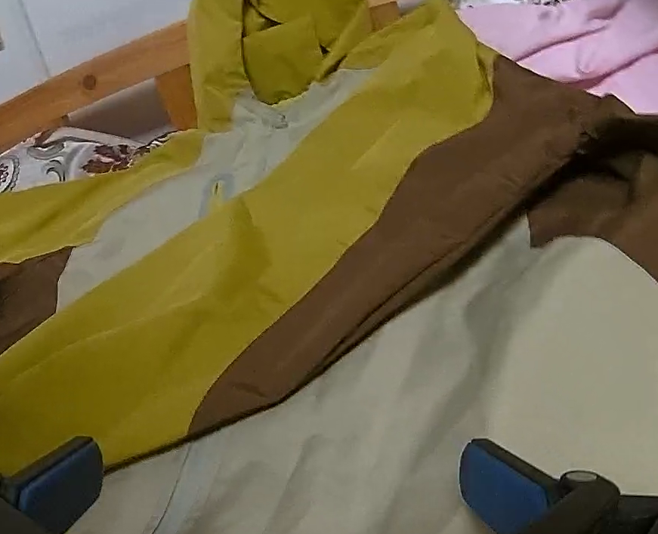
camera distance difference the wooden bed rail at (4, 115) vs pixel (406, 104) (cm) = 25.6
farther one between pixel (524, 325) and the hood at (283, 10) = hood at (283, 10)
pixel (85, 126) distance from viewpoint (cm) = 67.9
real distance the wooden bed rail at (4, 115) to pixel (524, 325) (cm) = 72.5
viewer distance to pixel (156, 42) (cm) = 61.9
further back: pixel (525, 69) or pixel (584, 443) = pixel (525, 69)
pixel (622, 289) depth (from camera) (cm) = 18.6
